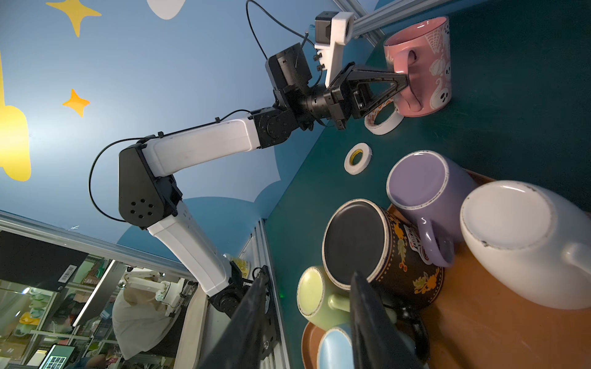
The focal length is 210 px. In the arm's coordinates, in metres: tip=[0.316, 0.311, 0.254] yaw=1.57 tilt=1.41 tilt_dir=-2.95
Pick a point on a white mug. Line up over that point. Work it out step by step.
White mug: at (518, 243)
Going straight down, the gripper lands at: (494, 364)
Error right in the picture ~ 0.076 m
Error up in the picture ~ 0.041 m
Picture right, in the arm's axes = (cos(yaw), sin(yaw)) = (cos(1.57), sin(1.57)) = (0.001, 1.000)
Picture up, in the arm's axes = (-sin(yaw), cos(yaw)) = (-1.000, 0.001)
Move = error right * picture right + error up * picture up = 0.076 * (0.001, 1.000) + 0.041 * (-1.000, 0.001) = (-0.041, 0.076) m
Goal = tip + move = (0.316, 0.311) + (-0.041, 0.076) = (0.275, 0.387) m
Length of the move = sqrt((-0.041)**2 + 0.076**2) = 0.086 m
Lined up before moving (within 0.02 m)? 0.086 >= 0.02, so no
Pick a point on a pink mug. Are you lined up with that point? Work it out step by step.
Pink mug: at (428, 64)
Going straight down, the gripper lands at: (494, 364)
Error right in the picture ~ 0.132 m, after correcting for the viewing angle (in raw pixels, the point is left of the landing spot)
Error up in the picture ~ 0.279 m
Picture right, in the arm's axes = (cos(yaw), sin(yaw)) = (cos(1.57), sin(1.57)) = (0.001, 1.000)
Picture up, in the arm's axes = (-sin(yaw), cos(yaw)) = (-1.000, 0.001)
Move = error right * picture right + error up * picture up = 0.132 * (0.001, 1.000) + 0.279 * (-1.000, 0.001) = (-0.279, 0.132) m
Goal = tip + move = (0.316, 0.311) + (-0.279, 0.132) = (0.037, 0.443) m
Length of the move = sqrt((-0.279)**2 + 0.132**2) = 0.309 m
Lined up (within 0.02 m)? 0.309 >= 0.02, so no
